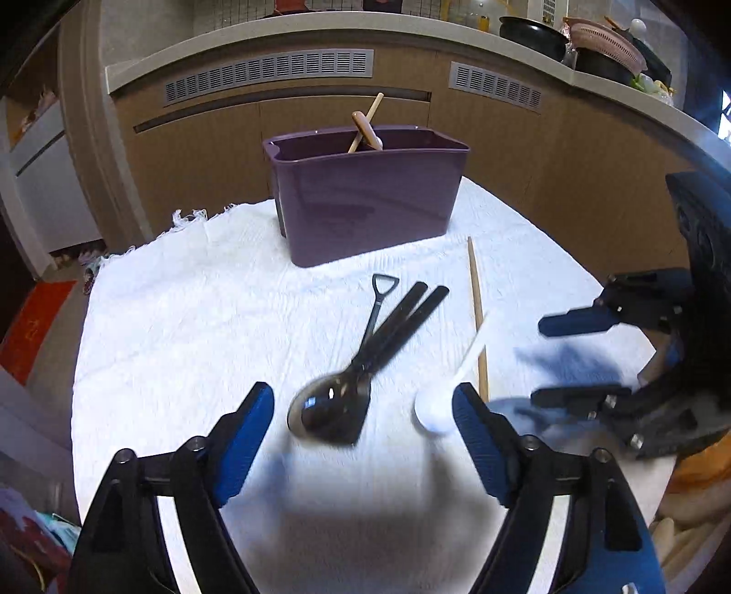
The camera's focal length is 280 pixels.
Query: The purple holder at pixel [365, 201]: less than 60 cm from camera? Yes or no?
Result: yes
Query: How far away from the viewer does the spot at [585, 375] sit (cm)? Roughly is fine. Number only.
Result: 19
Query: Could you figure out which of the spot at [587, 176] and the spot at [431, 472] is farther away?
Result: spot at [587, 176]
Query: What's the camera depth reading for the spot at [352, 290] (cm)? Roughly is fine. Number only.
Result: 24
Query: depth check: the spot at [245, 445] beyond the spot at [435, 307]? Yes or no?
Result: no
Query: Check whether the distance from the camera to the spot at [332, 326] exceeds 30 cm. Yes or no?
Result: no
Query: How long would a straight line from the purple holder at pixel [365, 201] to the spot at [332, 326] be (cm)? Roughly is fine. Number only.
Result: 11
